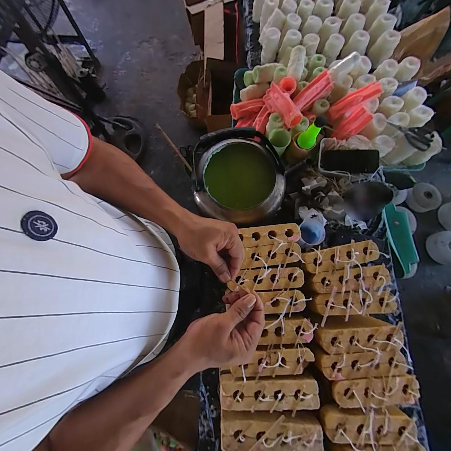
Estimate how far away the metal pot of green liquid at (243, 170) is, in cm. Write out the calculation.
Endpoints: (237, 127), (237, 224)
True size ≈ 27.0 cm
Size in the image = 224 - 127 = 97 px
Focal length ≈ 210 px
Distance from the camera = focal length * true size / size in the image = 210 * 27.0 / 97 = 58.5 cm
